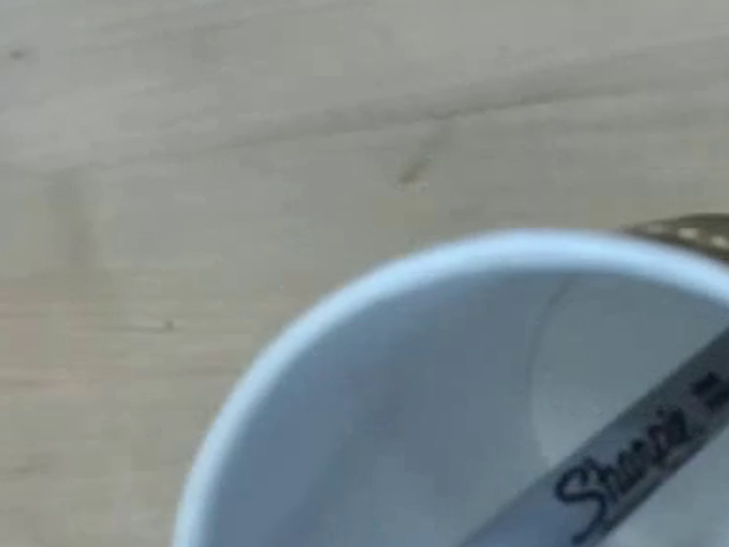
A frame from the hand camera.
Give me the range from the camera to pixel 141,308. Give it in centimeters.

Somewhere near 30.6cm.

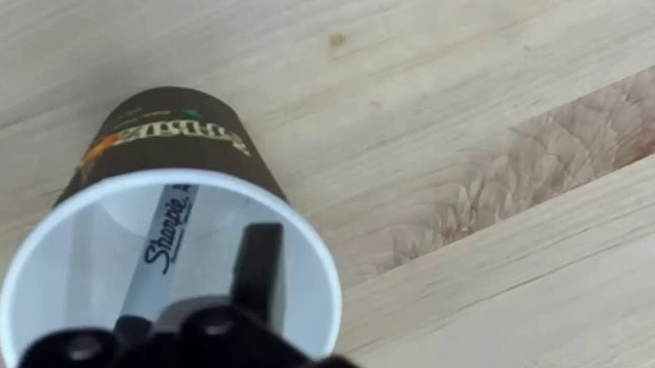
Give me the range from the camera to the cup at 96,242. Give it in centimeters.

Somewhere near 27.0cm.

